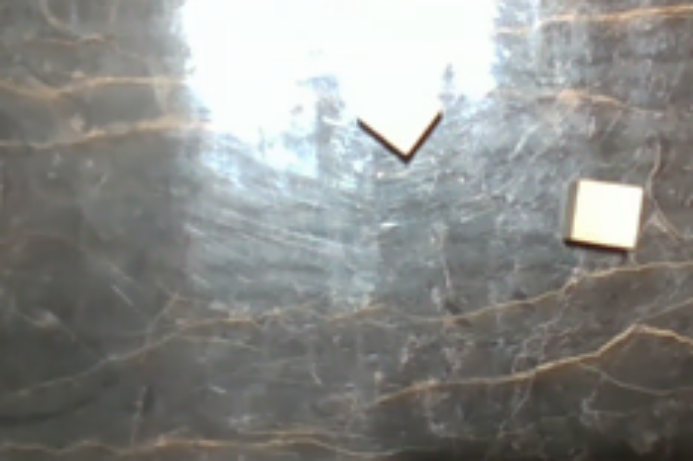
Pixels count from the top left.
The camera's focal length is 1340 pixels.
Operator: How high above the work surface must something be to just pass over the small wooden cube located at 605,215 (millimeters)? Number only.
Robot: 18
